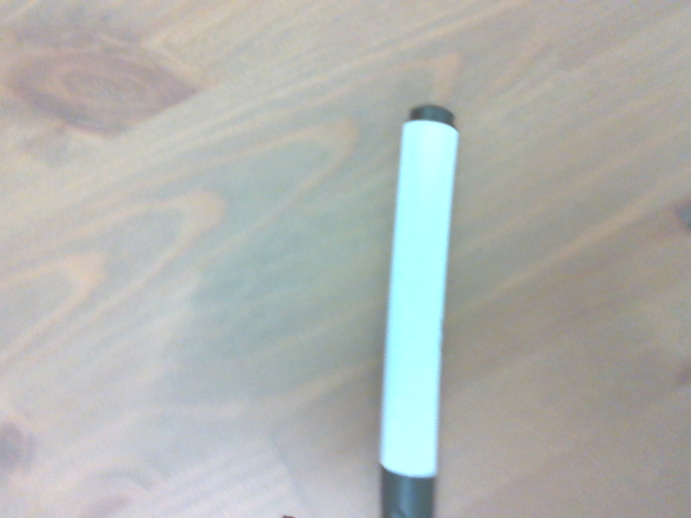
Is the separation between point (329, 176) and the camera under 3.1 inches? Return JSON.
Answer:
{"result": false}
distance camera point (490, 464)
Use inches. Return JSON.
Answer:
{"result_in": 7.3}
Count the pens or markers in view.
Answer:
One
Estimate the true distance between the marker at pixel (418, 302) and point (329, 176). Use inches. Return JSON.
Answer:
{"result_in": 1.9}
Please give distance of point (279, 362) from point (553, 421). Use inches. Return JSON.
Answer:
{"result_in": 3.1}
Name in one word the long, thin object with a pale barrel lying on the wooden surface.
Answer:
Marker
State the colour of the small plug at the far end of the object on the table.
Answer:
Black
